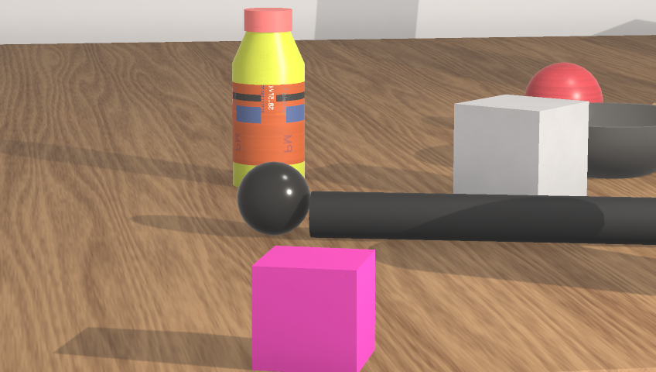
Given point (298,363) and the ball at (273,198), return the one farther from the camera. The ball at (273,198)
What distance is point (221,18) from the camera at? ~218.6 cm
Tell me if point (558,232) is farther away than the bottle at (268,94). No
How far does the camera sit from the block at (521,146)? ~113.8 cm
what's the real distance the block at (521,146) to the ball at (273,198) ~17.3 cm
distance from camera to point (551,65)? ~140.7 cm
